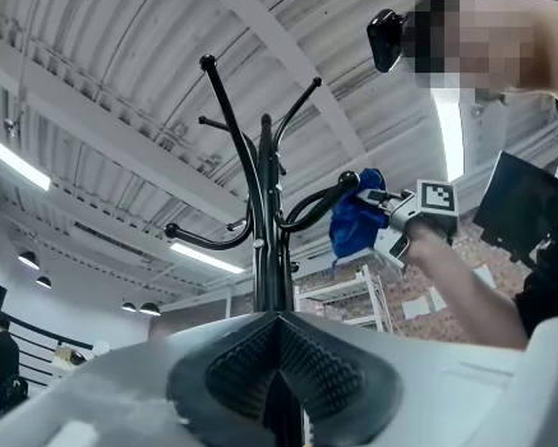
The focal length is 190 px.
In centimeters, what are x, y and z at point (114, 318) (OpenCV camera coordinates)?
(-461.8, 274.1, 412.0)

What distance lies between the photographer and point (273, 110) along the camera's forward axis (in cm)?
160.0

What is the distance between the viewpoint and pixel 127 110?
4.650 feet

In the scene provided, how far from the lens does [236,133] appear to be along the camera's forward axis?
22.9 centimetres

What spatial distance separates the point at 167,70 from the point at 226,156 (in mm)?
1018

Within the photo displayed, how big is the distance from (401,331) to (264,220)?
2.697 metres

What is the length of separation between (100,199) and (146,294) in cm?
369.0

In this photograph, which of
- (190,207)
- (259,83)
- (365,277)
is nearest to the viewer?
(259,83)

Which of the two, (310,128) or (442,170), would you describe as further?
(442,170)

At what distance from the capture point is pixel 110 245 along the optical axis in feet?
9.191

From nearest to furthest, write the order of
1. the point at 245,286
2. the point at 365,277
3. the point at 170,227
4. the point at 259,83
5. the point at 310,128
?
the point at 170,227, the point at 259,83, the point at 310,128, the point at 365,277, the point at 245,286

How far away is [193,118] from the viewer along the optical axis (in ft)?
5.240

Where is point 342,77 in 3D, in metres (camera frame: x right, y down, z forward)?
(0.552, -1.243, 1.354)

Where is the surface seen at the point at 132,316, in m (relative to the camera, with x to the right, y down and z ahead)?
(-4.306, 2.781, 4.553)

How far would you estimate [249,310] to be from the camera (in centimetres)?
370.9

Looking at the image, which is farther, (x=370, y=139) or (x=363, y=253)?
(x=363, y=253)

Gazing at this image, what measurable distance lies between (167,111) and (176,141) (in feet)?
1.090

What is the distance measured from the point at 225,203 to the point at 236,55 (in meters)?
1.566

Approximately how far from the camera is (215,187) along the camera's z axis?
2250 millimetres

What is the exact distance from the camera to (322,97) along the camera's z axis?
1273 mm

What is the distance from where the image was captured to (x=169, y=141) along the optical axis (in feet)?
5.788

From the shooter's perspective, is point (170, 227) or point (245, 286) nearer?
point (170, 227)

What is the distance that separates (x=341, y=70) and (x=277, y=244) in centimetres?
176.8
